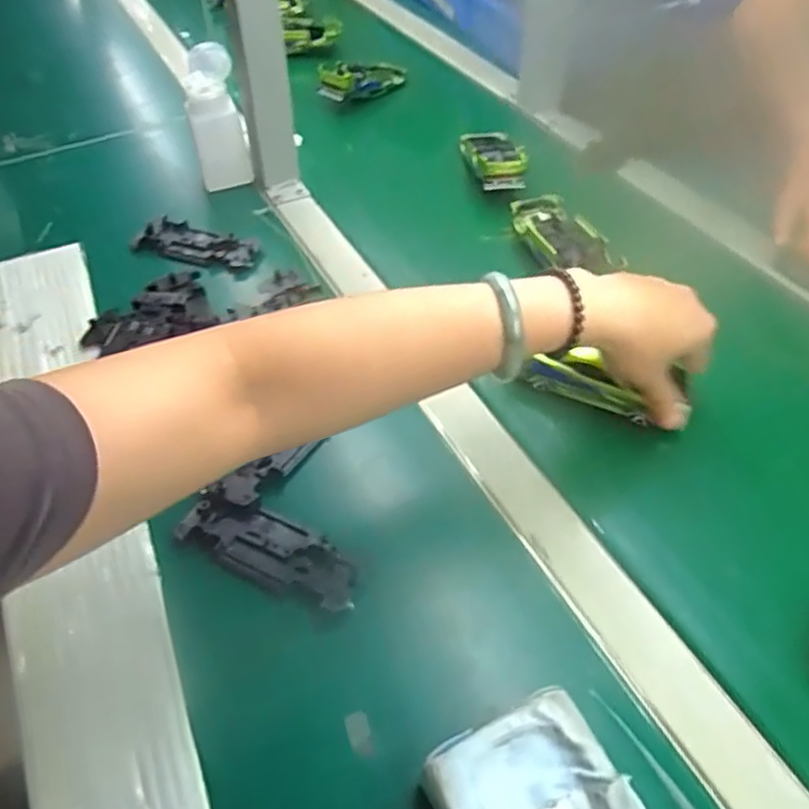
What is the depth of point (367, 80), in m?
0.868
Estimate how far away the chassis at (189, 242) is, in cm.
66.7
